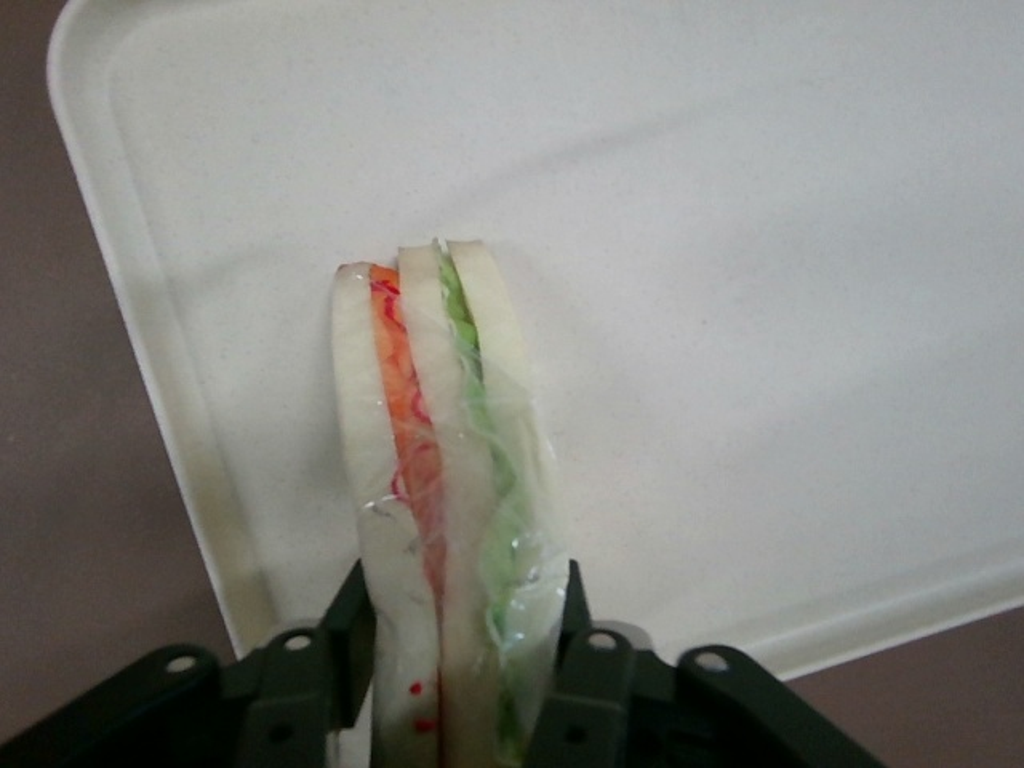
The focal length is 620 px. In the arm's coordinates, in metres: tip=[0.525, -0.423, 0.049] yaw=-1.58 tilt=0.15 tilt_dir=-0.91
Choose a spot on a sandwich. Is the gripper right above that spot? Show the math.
Sandwich: at (431, 466)
Going straight down, the gripper lands at: (470, 591)
Error right in the image ≈ -0.009 m
Error up in the image ≈ 0.040 m
Image right, in the arm's axes = (cos(yaw), sin(yaw)) = (cos(-1.58), sin(-1.58)) = (-0.009, -1.000)
Image up, in the arm's axes = (-sin(yaw), cos(yaw)) = (1.000, -0.009)
Move = error right · image right + error up · image up = -0.009 · (-0.009, -1.000) + 0.040 · (1.000, -0.009) = (0.040, 0.009) m
Goal = tip + move = (0.525, -0.423) + (0.040, 0.009) = (0.565, -0.414) m
Length of the move = √(0.040² + 0.009²) = 0.041 m
Lined up (within 0.02 m)? 0.041 ≥ 0.02, so no
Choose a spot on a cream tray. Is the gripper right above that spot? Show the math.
Cream tray: at (767, 320)
Going straight down, the gripper lands at: (470, 591)
Error right in the image ≈ 0.105 m
Error up in the image ≈ 0.072 m
Image right, in the arm's axes = (cos(yaw), sin(yaw)) = (cos(-1.58), sin(-1.58)) = (-0.009, -1.000)
Image up, in the arm's axes = (-sin(yaw), cos(yaw)) = (1.000, -0.009)
Move = error right · image right + error up · image up = 0.105 · (-0.009, -1.000) + 0.072 · (1.000, -0.009) = (0.071, -0.106) m
Goal = tip + move = (0.525, -0.423) + (0.071, -0.106) = (0.596, -0.529) m
Length of the move = √(0.071² + (-0.106)²) = 0.128 m
Lined up (within 0.02 m)? 0.128 ≥ 0.02, so no
